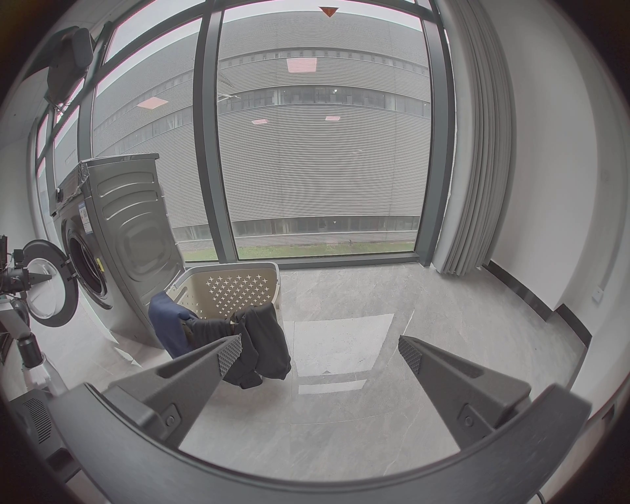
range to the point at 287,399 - 46.7 cm.
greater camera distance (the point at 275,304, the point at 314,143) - The point at 314,143.
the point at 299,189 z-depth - 105.7 cm.
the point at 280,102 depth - 79.3 cm.
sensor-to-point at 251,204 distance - 107.9 cm.
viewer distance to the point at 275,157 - 94.9 cm.
